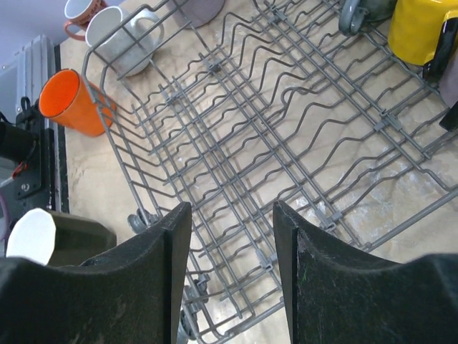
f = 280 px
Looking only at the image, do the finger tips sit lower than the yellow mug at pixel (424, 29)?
Yes
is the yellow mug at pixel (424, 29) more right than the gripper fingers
Yes
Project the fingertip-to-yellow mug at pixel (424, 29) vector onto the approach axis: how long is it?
~21.4 cm
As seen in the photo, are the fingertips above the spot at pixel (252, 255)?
Yes
